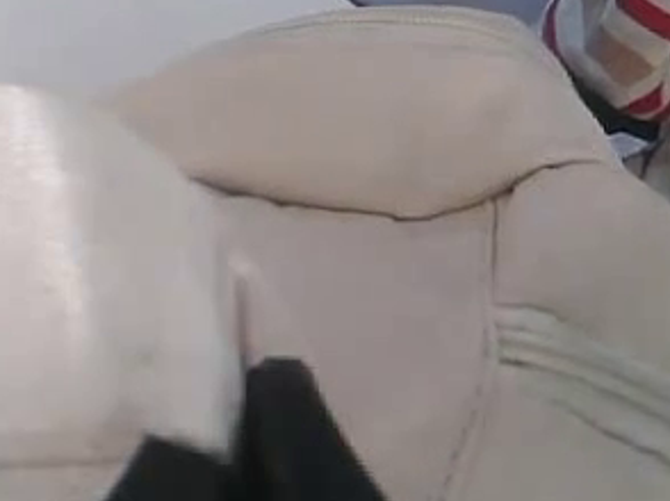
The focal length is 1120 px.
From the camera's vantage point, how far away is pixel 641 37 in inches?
49.63

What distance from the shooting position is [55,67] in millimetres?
470

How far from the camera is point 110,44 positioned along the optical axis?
505 millimetres

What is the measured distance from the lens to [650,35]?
1.26 meters

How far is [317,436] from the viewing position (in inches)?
3.93

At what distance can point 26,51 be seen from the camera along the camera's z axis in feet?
1.53

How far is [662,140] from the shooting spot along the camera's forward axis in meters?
1.48

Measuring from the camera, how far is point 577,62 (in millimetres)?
1338
